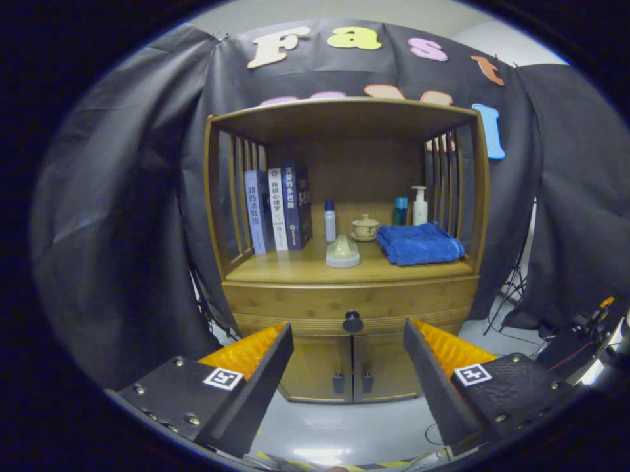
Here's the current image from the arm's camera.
**Please report the distance between the lens and the pump bottle at pixel (x=420, y=206). [inches]**
23.2 in

**What's the additional depth of the pale lidded cup at pixel (x=364, y=227) compared with the wooden cabinet at pixel (x=348, y=367) in inches?**
5.6 in

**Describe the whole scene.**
A wooden cabinet with an open shelf, a drawer and two doors stands in front of black curtains decorated with colourful letters. Various everyday things are arranged on the shelf. The two jaws of a gripper, with orange pads and black-and-white markers, reach in from the bottom of the view.

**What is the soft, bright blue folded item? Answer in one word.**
Towel

**The drawer at pixel (x=292, y=305) from the pale lidded cup at pixel (x=364, y=227), distance in inches?**
12.8 in

**Does the small bottle at pixel (x=330, y=221) appear deeper in the image than the spot at pixel (x=292, y=269)? (yes/no)**
yes

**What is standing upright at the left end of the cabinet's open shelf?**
A row of thick books is standing there.

